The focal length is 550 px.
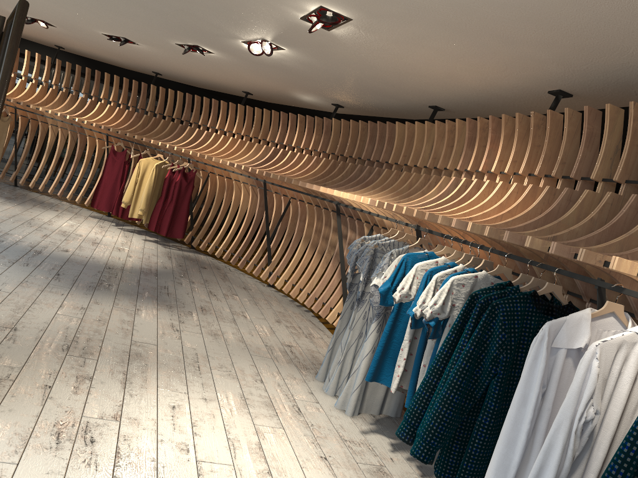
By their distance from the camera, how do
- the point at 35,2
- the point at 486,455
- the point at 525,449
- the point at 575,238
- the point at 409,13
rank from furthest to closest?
the point at 35,2
the point at 409,13
the point at 575,238
the point at 486,455
the point at 525,449

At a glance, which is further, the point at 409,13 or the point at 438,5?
the point at 409,13

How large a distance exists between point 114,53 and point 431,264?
25.9 feet

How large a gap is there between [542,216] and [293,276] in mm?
4227

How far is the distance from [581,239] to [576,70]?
4.60ft

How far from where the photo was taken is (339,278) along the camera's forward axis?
22.3 feet

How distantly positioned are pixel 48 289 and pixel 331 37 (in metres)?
3.29

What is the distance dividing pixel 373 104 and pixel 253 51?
74.8 inches

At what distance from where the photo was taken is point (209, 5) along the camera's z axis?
486 centimetres

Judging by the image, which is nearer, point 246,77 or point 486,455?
point 486,455

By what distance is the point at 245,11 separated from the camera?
4706 millimetres

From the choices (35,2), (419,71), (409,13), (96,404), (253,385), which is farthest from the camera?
(35,2)

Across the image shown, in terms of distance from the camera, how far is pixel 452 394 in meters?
2.63

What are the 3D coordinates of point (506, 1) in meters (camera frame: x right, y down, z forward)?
(1.04, -1.27, 3.07)

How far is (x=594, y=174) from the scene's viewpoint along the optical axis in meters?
3.48

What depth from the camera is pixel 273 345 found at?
5109 mm

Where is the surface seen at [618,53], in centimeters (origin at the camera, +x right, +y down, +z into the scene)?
(180, -106, 331)

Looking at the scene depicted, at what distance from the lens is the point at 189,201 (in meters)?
8.71

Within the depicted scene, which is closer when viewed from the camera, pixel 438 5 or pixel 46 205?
pixel 438 5

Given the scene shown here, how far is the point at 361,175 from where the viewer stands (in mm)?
6664

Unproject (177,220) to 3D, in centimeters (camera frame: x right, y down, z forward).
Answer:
(-222, -15, 866)

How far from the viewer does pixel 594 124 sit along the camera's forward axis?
11.9ft

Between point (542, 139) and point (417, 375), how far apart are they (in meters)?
2.08
